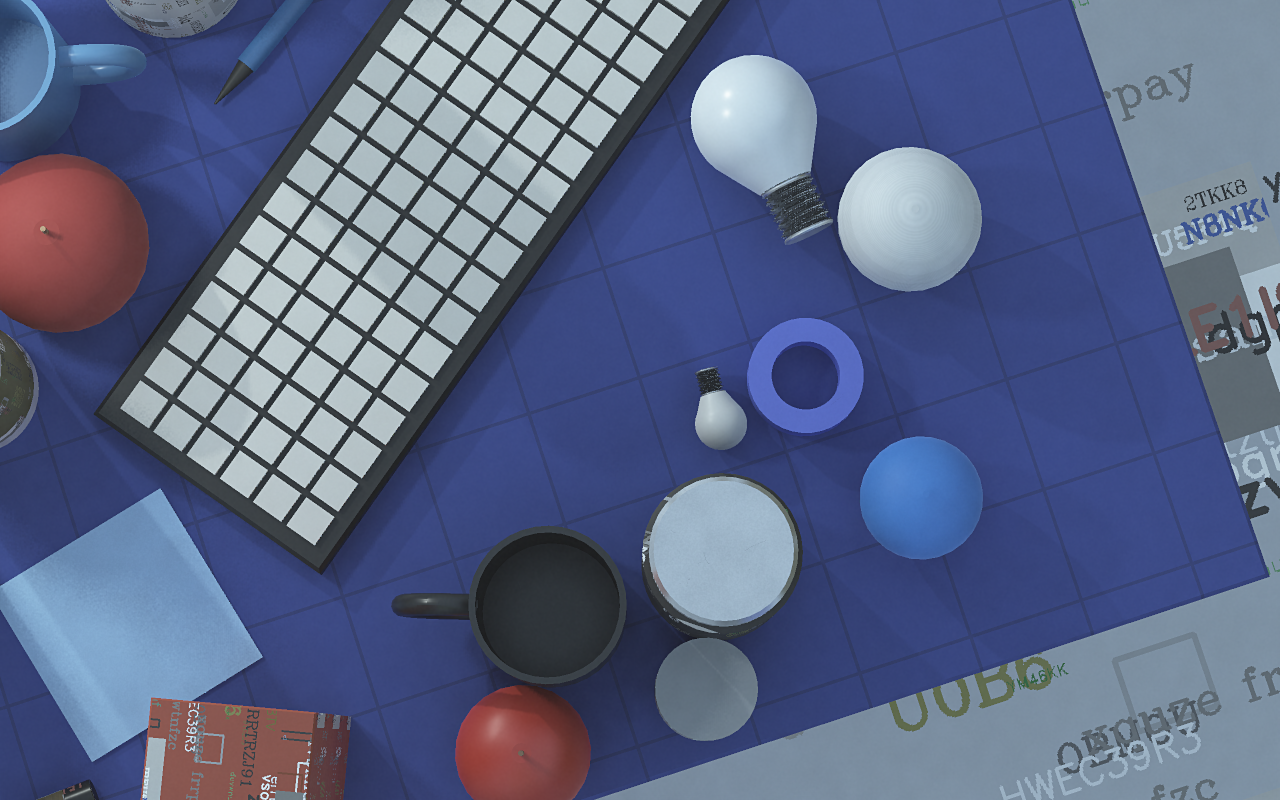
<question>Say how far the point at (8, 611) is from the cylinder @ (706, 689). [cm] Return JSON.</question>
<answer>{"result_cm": 33}</answer>
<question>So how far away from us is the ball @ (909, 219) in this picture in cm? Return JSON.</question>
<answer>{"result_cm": 170}</answer>
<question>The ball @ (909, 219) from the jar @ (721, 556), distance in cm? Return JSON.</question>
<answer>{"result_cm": 19}</answer>
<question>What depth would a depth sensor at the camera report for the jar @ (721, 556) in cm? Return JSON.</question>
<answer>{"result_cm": 162}</answer>
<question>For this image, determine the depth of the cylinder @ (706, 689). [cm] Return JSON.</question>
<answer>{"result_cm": 169}</answer>
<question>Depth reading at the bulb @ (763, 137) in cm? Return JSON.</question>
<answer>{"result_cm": 171}</answer>
